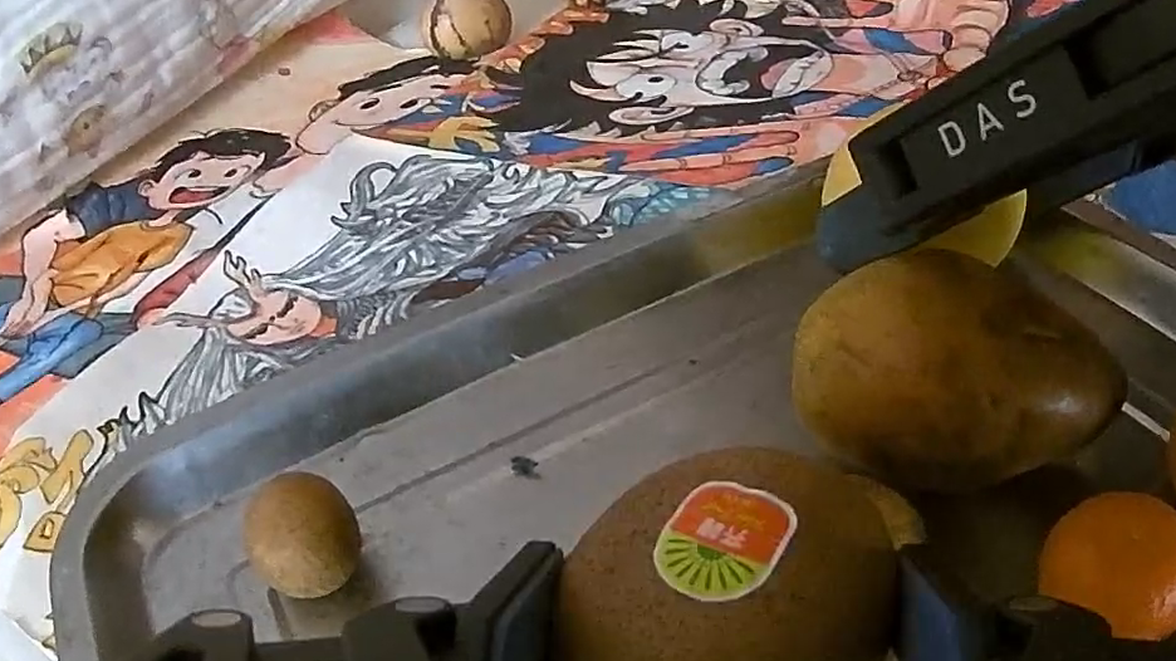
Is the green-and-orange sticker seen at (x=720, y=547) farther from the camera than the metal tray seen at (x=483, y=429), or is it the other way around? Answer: metal tray
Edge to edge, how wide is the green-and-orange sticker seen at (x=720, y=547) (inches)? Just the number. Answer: 0.7
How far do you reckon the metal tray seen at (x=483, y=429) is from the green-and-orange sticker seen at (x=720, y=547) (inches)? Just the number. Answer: 4.8
